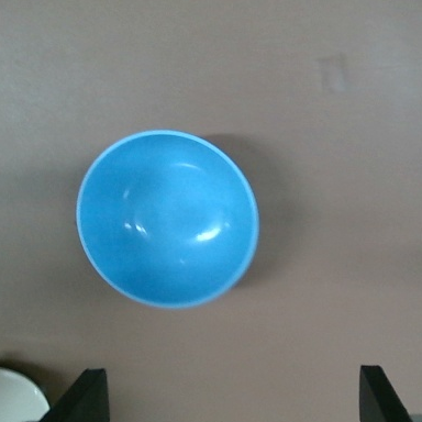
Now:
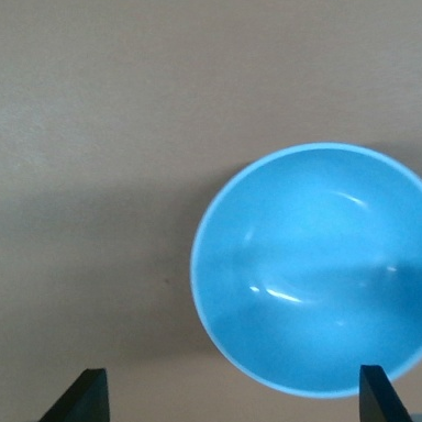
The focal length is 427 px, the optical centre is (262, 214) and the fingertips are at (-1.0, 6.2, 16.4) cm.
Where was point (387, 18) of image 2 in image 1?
[242, 40]
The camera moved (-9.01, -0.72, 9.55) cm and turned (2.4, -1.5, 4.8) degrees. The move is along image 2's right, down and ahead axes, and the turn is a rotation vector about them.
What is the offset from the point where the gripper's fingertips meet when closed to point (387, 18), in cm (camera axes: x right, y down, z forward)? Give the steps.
Same point in image 1: (242, 40)
Lens distortion: small
Without the rotation = (242, 40) rotated by (-2.4, 1.5, -4.8) degrees = (240, 62)
Shift in x = 240 - 387 = -147 px
Pixels from centre = 240 - 262 = -22 px
Depth = (focal length * move right - pixels from centre * move ahead) / shift = (427 * (-9.01) - (-22) * 9.55) / (-147) = (-3847.27 - (-210.1)) / (-147) = -3637.17 / (-147) = 24.7 cm
Right of the camera = (x - centre x) * depth / focal length = (387 - 262) * 24.7 / 427 = 7.2 cm
Down from the camera = (y - centre y) * depth / focal length = (18 - 214) * 24.7 / 427 = -11.3 cm
From the fingertips = (right, down, depth) - fingertips = (7.2, -11.3, 24.7) - (-1.0, 6.2, 16.4) = (8.2, -17.5, 8.3) cm
If I closed now, would that point be between the fingertips? no
